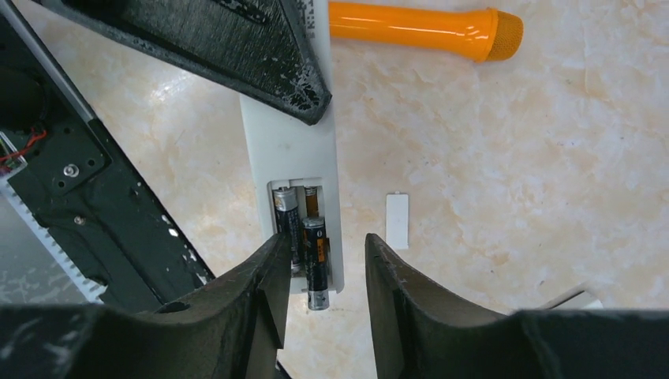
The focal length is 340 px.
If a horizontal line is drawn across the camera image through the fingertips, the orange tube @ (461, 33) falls above it.
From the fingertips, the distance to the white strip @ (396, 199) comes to 23.4 cm.
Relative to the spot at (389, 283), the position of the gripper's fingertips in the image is higher.
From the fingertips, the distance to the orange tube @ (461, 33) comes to 26.8 cm.
